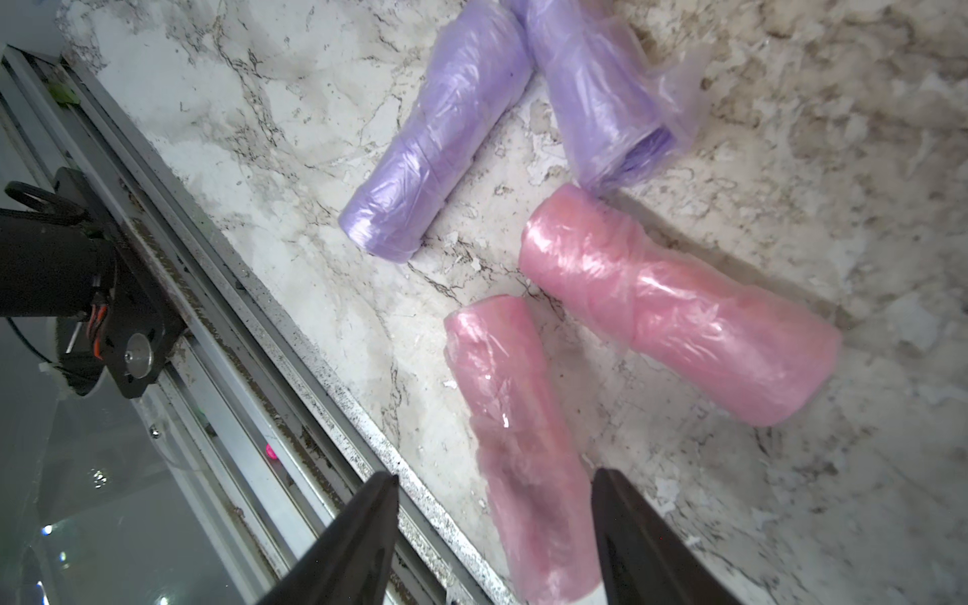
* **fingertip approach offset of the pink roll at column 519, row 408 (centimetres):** 3.0
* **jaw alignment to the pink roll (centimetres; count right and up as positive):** [1.1, 0.2]
